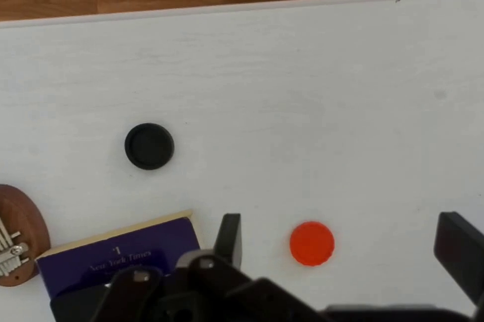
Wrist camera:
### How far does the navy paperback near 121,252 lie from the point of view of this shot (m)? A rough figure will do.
Roughly 0.23 m.

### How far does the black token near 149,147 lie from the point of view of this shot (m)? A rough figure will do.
Roughly 0.25 m.

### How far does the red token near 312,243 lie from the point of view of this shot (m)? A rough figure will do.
Roughly 0.26 m.

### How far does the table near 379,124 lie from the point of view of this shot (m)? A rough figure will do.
Roughly 0.25 m.

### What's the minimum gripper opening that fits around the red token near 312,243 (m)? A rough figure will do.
0.03 m, roughly.

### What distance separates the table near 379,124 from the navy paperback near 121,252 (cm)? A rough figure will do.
19 cm or so.

